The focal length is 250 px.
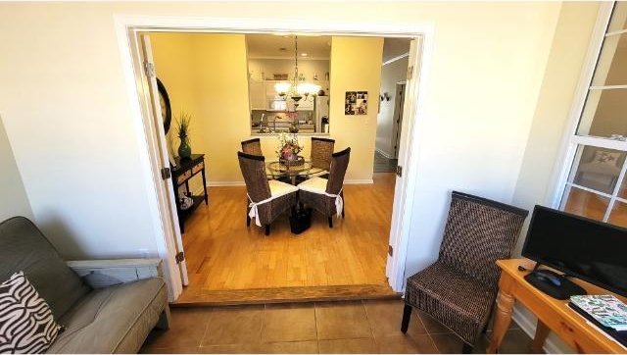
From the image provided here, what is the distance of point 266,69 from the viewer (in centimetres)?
695

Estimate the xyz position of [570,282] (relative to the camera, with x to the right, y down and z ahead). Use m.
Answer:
(1.31, 0.54, 1.30)

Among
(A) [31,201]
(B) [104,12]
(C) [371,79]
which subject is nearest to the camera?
(B) [104,12]

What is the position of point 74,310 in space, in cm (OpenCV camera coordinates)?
(-142, 79, 152)

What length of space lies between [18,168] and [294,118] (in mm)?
5250

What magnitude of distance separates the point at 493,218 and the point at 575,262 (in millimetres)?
453

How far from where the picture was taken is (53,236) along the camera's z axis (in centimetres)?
187

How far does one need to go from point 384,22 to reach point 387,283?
2.03 m

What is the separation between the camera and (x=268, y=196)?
2900mm

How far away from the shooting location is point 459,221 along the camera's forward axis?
1815 mm

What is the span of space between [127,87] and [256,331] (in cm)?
185

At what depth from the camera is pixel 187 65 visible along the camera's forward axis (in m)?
4.09

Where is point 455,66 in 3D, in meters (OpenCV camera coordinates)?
(0.92, -0.72, 1.66)

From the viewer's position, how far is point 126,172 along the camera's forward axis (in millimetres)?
1751

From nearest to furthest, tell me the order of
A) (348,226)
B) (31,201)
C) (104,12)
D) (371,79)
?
1. (104,12)
2. (31,201)
3. (348,226)
4. (371,79)

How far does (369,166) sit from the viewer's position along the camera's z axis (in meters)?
5.08

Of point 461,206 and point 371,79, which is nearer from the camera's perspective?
point 461,206

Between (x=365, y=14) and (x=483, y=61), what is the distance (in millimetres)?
829

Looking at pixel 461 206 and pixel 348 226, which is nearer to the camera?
pixel 461 206

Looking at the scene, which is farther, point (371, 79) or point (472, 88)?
point (371, 79)

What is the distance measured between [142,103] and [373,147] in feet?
13.4

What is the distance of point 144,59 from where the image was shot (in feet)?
5.52

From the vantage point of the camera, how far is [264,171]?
2.71 metres
